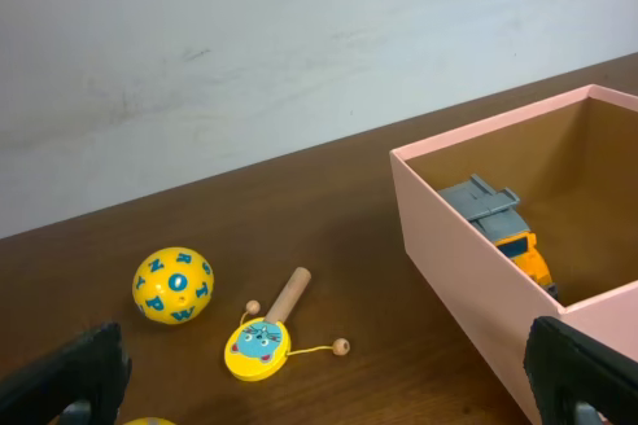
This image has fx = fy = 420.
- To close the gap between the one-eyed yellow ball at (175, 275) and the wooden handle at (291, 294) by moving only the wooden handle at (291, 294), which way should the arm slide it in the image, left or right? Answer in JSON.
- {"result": "left"}
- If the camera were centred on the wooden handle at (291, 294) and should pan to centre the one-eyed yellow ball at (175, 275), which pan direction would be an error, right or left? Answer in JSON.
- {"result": "right"}
